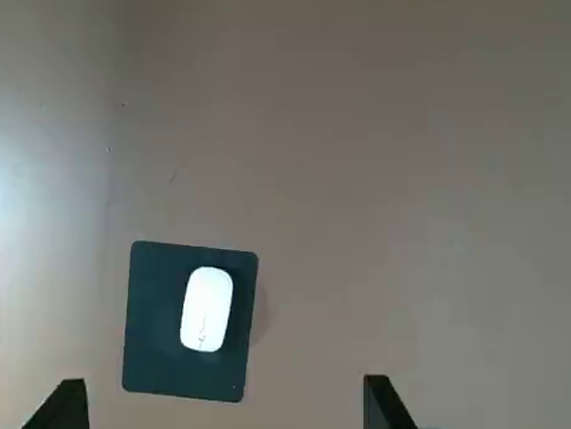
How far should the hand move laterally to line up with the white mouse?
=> Close to 4.9cm to the left.
